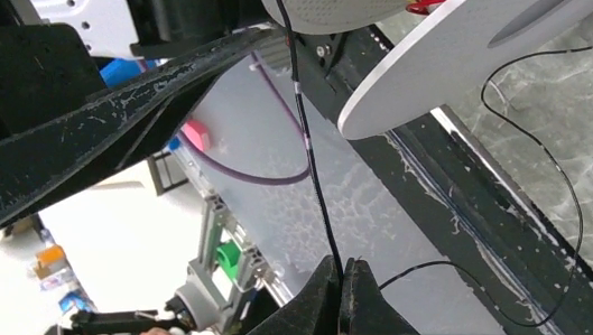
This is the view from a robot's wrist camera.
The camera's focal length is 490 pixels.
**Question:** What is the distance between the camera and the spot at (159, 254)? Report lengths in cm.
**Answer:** 272.3

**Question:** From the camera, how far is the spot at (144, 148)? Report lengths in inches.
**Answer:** 8.3

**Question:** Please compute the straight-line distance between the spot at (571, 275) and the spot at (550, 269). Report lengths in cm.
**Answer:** 1.7

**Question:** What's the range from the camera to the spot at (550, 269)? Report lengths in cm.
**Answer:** 35.6

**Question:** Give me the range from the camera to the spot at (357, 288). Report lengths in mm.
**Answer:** 108

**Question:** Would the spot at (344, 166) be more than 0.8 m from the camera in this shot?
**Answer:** No.

